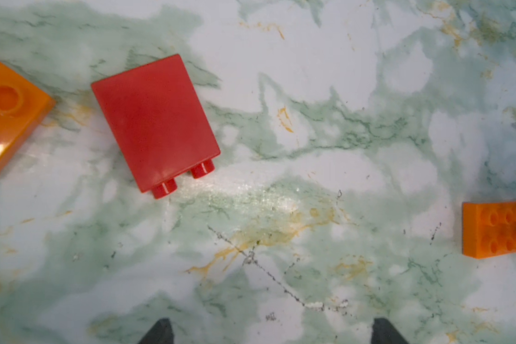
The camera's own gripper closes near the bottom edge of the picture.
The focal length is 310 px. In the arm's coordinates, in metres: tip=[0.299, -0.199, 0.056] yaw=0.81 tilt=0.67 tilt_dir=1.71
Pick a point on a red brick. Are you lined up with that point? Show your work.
Red brick: pixel (153, 122)
Where the gripper would land if lowered straight down: (221, 288)
Offset right in the picture ≈ -0.030 m
Offset up in the picture ≈ 0.064 m
Picture right, in the arm's axes = (cos(yaw), sin(yaw)) = (cos(0.81), sin(0.81)) = (0.689, 0.724)
Picture up, in the arm's axes = (-sin(yaw), cos(yaw)) = (-0.724, 0.689)
Move = offset right × picture right + offset up × picture up = -0.030 × (0.689, 0.724) + 0.064 × (-0.724, 0.689) = (-0.067, 0.022) m
New position = tip + move = (0.299, -0.199) + (-0.067, 0.022) = (0.232, -0.177) m
Length of the move = √((-0.067)² + 0.022²) = 0.071 m
Lined up (within 0.02 m)? 0.071 ≥ 0.02, so no
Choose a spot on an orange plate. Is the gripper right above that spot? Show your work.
Orange plate: pixel (492, 235)
Where the gripper would land if lowered straight down: (221, 288)
Offset right in the picture ≈ 0.171 m
Offset up in the picture ≈ 0.009 m
Picture right, in the arm's axes = (cos(yaw), sin(yaw)) = (cos(0.81), sin(0.81)) = (0.689, 0.724)
Picture up, in the arm's axes = (-sin(yaw), cos(yaw)) = (-0.724, 0.689)
Move = offset right × picture right + offset up × picture up = 0.171 × (0.689, 0.724) + 0.009 × (-0.724, 0.689) = (0.111, 0.130) m
New position = tip + move = (0.299, -0.199) + (0.111, 0.130) = (0.410, -0.069) m
Length of the move = √(0.111² + 0.130²) = 0.171 m
Lined up (within 0.02 m)? 0.171 ≥ 0.02, so no
